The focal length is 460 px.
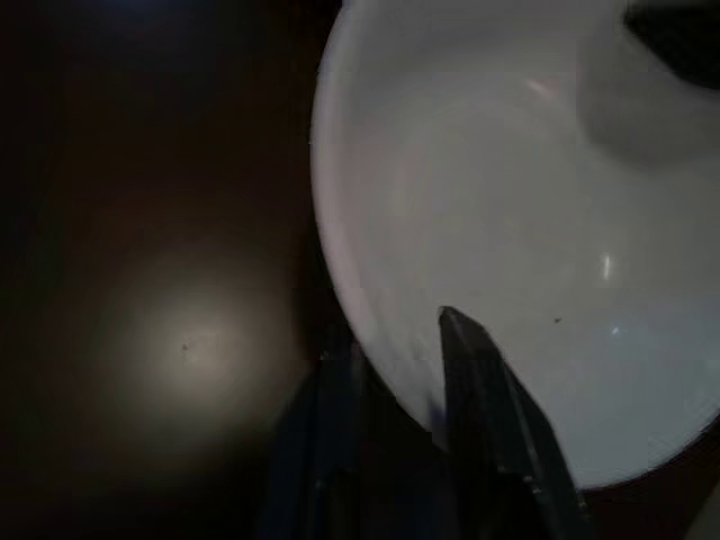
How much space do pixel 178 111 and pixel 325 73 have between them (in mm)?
79

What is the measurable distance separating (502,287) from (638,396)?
0.163 feet

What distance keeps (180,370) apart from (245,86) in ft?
0.308

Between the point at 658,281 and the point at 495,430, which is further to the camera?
the point at 658,281

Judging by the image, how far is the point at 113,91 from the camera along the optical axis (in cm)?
14.0

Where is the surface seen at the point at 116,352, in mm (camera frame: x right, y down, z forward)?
(-66, 22, 121)

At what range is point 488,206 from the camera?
0.480 feet

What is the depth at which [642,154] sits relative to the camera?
160mm

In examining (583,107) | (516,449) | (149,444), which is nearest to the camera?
(516,449)

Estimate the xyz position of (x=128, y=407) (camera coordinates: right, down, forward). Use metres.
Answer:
(-0.061, 0.036, 0.118)

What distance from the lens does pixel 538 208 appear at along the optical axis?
0.153m

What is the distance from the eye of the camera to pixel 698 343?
14.1 cm

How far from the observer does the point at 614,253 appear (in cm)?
15.7

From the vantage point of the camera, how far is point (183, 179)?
0.453 feet

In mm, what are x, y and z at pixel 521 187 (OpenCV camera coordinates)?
(52, -27, 151)

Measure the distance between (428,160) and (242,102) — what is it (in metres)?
0.064

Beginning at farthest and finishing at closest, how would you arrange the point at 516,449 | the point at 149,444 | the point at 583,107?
the point at 583,107 → the point at 149,444 → the point at 516,449

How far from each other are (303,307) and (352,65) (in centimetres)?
7.2

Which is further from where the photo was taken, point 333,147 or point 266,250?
point 266,250

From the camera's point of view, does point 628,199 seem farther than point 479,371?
Yes

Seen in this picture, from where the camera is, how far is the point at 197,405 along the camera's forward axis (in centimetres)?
12.3

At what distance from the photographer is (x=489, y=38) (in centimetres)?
14.0

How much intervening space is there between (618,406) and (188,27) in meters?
0.183
